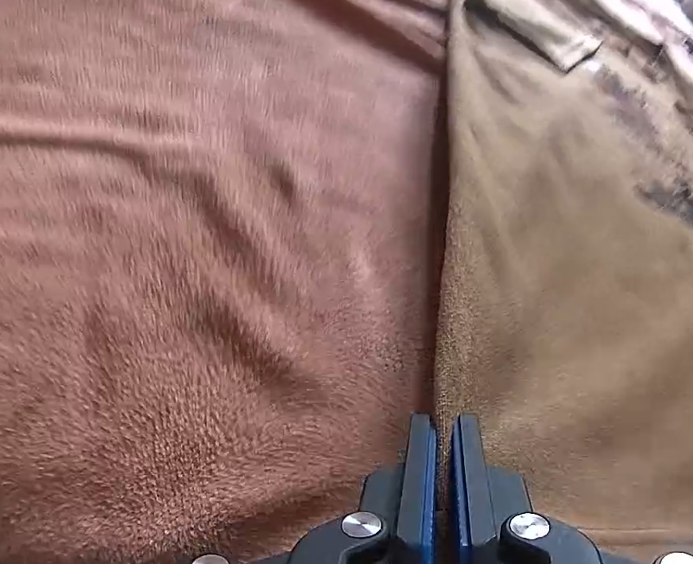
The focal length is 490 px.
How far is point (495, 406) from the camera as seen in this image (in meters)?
0.148

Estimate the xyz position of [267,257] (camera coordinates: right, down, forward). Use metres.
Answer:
(-0.025, -0.008, 0.154)

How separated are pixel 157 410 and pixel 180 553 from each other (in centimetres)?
3.6

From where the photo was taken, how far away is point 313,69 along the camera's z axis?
22.1 centimetres

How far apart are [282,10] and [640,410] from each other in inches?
10.55

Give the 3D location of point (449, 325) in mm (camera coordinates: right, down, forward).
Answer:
(33, 14, 154)

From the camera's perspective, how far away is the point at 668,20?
78.7 cm

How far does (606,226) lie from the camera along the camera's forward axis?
0.790ft

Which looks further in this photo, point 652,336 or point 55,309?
point 652,336

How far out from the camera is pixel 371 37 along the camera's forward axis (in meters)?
0.258

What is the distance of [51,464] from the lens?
9.8 cm

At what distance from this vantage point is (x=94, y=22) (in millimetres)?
187

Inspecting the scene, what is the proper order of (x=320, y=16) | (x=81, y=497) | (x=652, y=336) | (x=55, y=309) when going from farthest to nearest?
(x=320, y=16) → (x=652, y=336) → (x=55, y=309) → (x=81, y=497)

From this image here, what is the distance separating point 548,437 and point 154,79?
203 millimetres

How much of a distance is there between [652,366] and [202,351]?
0.191 metres

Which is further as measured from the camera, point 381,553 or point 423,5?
point 423,5

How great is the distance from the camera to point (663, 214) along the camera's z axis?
11.05 inches

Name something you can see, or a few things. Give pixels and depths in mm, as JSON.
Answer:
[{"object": "tan T-shirt", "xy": [634, 321], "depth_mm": 205}]
